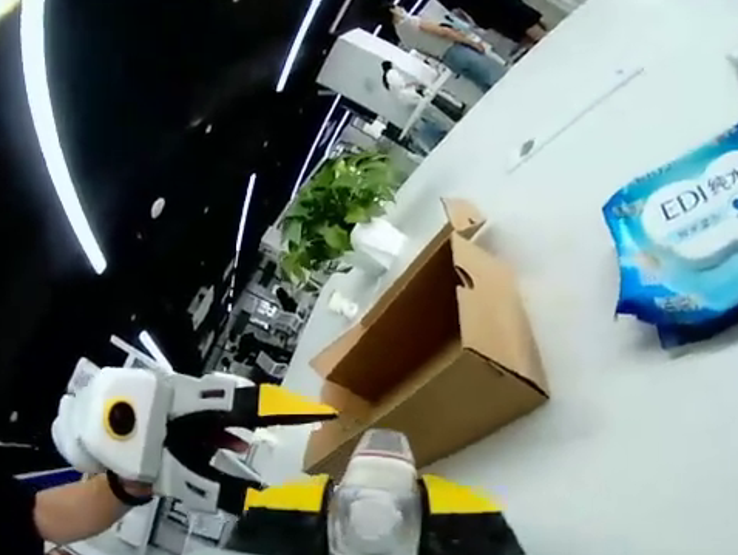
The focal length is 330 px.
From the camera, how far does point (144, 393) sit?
0.538 feet

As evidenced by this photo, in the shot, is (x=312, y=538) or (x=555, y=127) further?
(x=555, y=127)

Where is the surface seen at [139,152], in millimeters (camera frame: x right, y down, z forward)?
(-2016, -1206, 2227)

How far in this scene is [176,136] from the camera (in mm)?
2646

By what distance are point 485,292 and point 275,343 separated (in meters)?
5.422

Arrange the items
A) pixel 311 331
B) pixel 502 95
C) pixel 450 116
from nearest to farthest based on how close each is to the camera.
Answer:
pixel 502 95 < pixel 311 331 < pixel 450 116

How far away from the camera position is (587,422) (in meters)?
0.161

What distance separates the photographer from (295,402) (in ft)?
0.569

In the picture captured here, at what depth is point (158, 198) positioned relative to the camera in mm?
2849

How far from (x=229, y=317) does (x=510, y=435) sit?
573.2 cm

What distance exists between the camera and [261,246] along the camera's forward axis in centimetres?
546.3

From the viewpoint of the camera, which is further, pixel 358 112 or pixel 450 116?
pixel 358 112

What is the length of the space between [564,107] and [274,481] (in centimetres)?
112.6

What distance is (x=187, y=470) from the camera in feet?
0.530

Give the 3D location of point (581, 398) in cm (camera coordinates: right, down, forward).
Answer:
(14.7, 7.7, 17.7)

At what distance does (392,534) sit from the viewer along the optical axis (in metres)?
0.072

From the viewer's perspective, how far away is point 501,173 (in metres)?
0.496

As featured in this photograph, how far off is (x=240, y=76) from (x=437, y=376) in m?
4.066

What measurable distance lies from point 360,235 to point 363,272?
324 millimetres

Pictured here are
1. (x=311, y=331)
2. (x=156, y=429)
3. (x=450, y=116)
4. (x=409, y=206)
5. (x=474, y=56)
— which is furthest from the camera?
(x=450, y=116)

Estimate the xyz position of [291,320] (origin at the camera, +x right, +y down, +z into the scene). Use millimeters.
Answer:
(-1339, 724, 5442)

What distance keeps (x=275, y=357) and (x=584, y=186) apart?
5217 mm

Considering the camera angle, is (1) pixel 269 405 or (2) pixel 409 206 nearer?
(1) pixel 269 405
